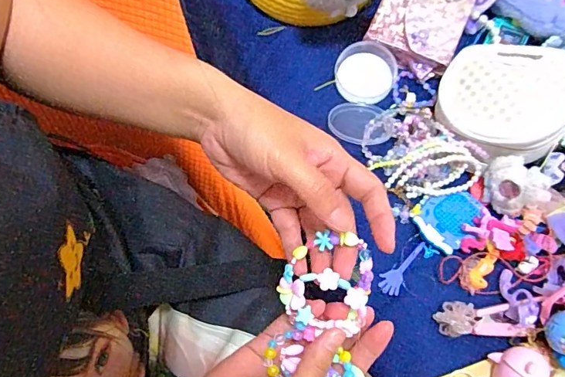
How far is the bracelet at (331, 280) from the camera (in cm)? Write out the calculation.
Endpoints: (319, 232), (319, 335)
Actual size ≈ 6.9 cm
Apparent size = 335 − 232 = 103 px
Focal length ≈ 440 px
Distance = focal length × actual size / apparent size = 440 × 6.9 / 103 = 29.5 cm
